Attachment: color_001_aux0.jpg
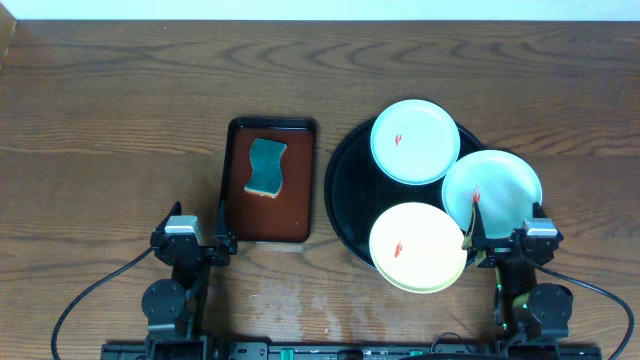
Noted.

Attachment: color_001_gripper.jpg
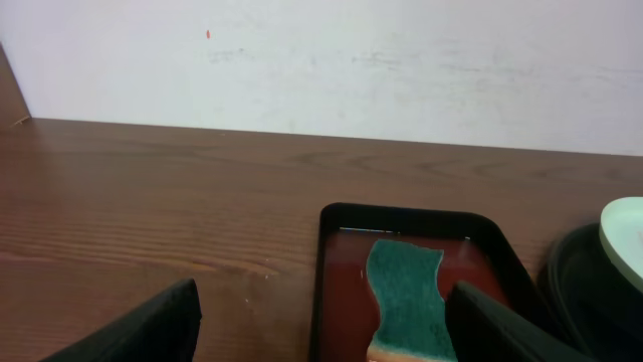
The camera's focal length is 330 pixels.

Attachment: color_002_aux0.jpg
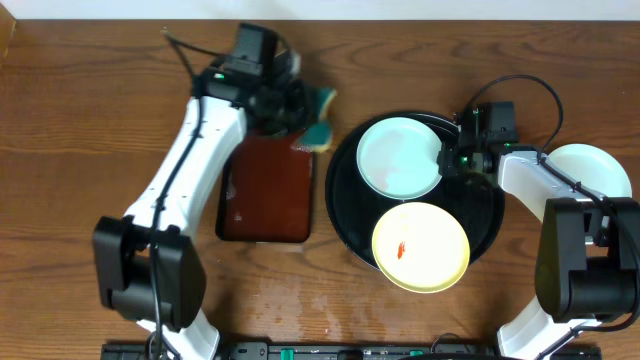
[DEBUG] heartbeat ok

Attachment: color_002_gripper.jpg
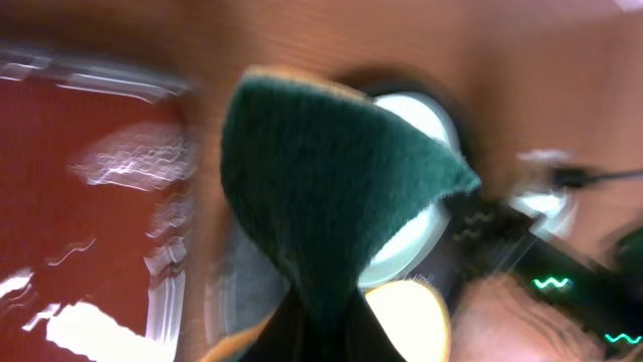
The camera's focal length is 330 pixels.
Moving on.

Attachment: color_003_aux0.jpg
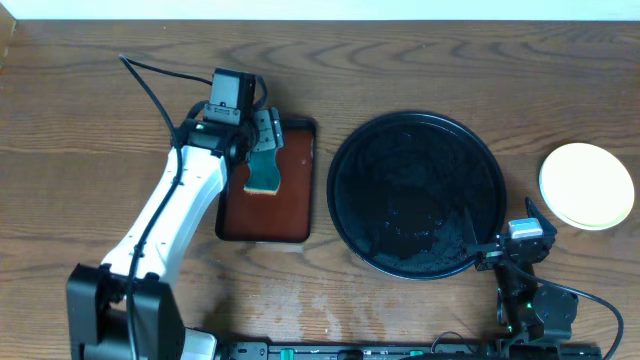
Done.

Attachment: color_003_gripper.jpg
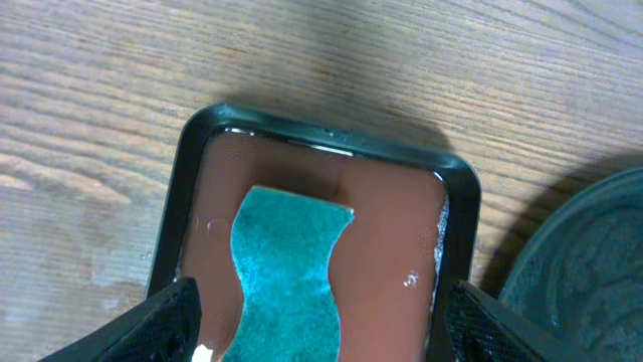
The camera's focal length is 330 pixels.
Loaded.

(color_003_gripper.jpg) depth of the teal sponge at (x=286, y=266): 19.8cm
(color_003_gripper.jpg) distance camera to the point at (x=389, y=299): 23.1cm
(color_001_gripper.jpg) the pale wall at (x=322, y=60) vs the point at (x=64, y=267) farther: The pale wall at (x=322, y=60)
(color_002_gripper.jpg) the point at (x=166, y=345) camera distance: 23.9cm
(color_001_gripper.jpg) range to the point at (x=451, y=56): 54.7cm
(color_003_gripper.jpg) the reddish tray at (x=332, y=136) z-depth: 21.1cm
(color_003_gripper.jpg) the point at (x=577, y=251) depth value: 25.6cm
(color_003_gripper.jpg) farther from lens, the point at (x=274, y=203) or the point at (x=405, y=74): The point at (x=405, y=74)
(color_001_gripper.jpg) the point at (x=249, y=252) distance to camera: 34.3cm
